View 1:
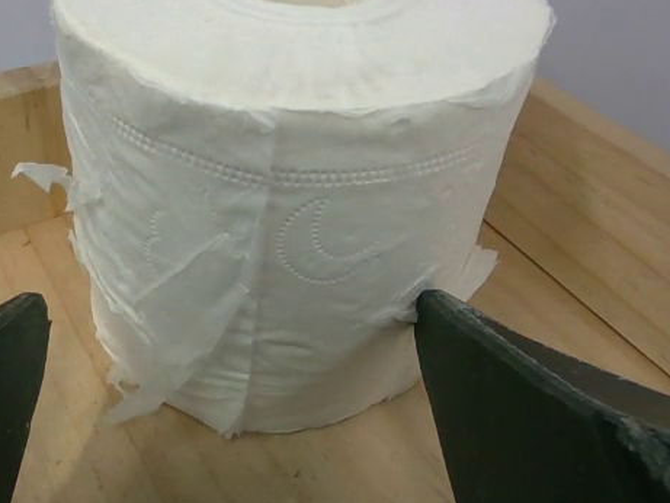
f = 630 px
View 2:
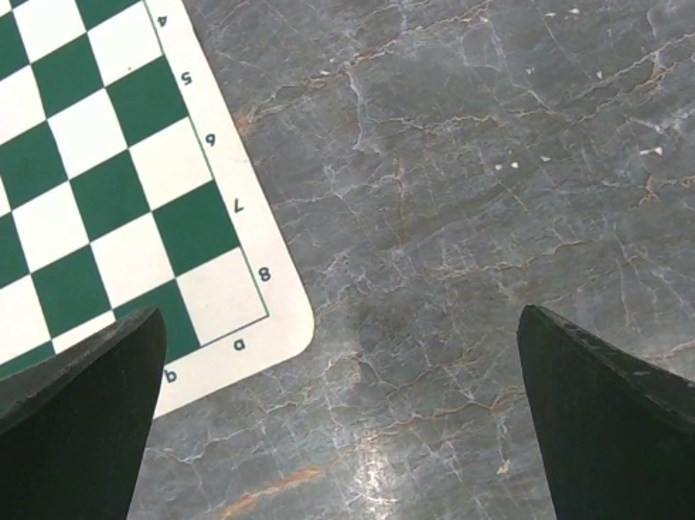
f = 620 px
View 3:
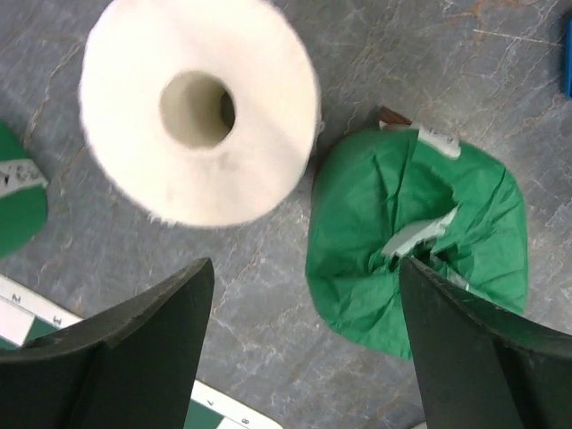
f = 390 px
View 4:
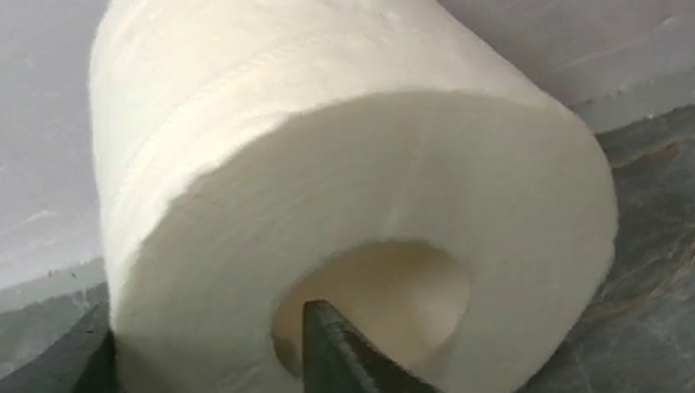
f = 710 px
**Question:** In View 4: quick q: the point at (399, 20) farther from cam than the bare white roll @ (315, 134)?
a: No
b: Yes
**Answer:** b

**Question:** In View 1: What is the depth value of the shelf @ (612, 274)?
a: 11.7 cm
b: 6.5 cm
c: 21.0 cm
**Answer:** c

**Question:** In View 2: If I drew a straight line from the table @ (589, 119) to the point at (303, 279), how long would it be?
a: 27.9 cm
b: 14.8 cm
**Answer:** b

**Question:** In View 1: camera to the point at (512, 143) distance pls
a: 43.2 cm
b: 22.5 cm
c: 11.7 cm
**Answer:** b

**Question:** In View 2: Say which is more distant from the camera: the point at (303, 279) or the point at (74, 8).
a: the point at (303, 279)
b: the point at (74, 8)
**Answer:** b

